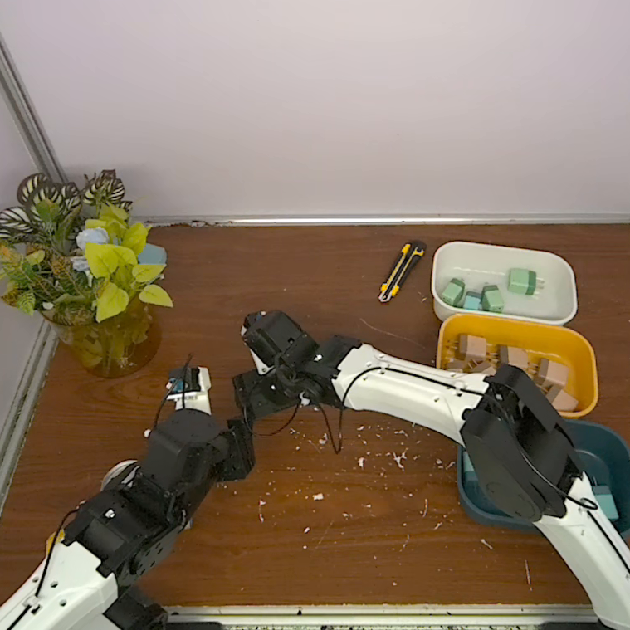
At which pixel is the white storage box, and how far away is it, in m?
(495, 280), 1.111 m
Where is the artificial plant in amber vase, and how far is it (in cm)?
(93, 268), 81.9 cm
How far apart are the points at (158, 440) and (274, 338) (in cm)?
20.4
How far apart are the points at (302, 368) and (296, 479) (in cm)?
26.1
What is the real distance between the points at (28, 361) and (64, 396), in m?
0.154
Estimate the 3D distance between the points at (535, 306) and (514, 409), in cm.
52.0
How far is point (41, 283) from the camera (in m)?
0.882
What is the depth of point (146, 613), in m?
0.663
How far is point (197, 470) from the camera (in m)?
0.612
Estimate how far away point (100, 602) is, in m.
0.533
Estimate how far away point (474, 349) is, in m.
1.005
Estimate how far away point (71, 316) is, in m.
0.842
